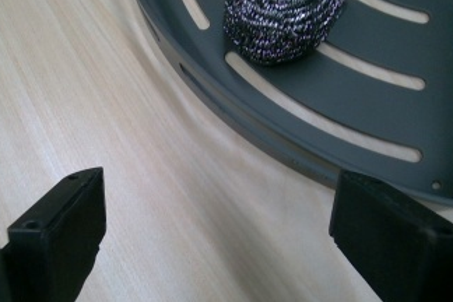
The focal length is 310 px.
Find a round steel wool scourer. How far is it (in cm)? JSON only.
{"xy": [278, 25], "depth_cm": 14.3}
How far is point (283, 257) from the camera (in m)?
0.16
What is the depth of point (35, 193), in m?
0.18
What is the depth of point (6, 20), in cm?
20.6
